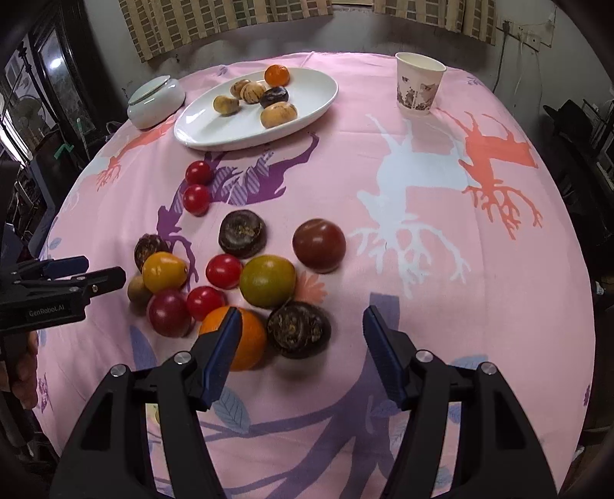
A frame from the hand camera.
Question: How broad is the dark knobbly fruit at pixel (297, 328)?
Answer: 1.6 inches.

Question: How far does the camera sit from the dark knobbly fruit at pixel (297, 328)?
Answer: 5.8 inches.

